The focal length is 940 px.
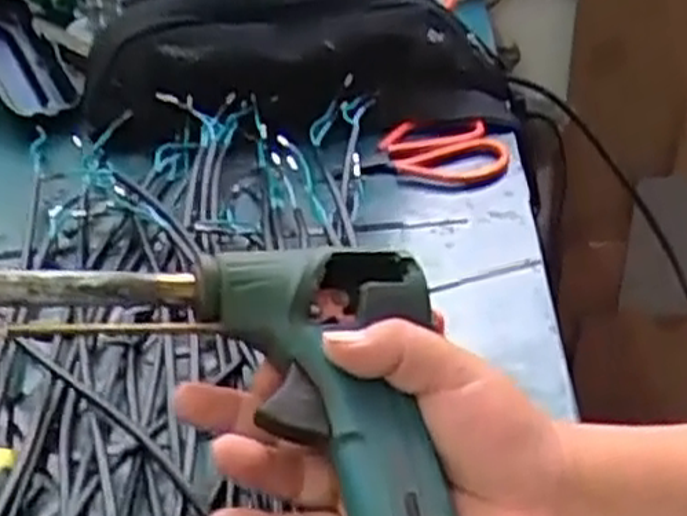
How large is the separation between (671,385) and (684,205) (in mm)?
200

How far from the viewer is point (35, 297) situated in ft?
1.115

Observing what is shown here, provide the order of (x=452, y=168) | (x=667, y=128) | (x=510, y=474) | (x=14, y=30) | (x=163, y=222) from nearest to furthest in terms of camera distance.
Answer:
1. (x=510, y=474)
2. (x=163, y=222)
3. (x=452, y=168)
4. (x=14, y=30)
5. (x=667, y=128)

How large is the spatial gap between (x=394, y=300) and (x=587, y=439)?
0.292 ft

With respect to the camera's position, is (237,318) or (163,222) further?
(163,222)

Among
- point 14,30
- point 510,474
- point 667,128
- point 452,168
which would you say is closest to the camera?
point 510,474

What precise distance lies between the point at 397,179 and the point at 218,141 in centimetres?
11.0

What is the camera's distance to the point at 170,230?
0.504 metres

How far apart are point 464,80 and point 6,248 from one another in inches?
11.40

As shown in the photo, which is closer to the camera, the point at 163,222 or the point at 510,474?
the point at 510,474

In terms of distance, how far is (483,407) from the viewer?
1.101 feet

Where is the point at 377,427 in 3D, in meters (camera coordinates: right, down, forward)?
(0.012, 0.060, 0.334)

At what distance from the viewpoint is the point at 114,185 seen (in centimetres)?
51.8

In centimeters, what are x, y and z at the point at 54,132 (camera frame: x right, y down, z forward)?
(-17.9, -7.8, 58.9)

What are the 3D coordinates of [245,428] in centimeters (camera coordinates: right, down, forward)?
(-3.7, 6.5, 35.9)

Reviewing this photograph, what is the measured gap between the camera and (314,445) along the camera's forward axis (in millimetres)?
343

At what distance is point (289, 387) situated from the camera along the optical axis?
347 mm

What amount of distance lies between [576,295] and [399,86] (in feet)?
1.277

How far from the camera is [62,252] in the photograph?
513 mm

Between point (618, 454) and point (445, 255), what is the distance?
0.194m

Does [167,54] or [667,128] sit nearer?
[167,54]

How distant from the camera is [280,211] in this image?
538 millimetres

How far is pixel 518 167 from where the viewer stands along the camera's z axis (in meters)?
0.572
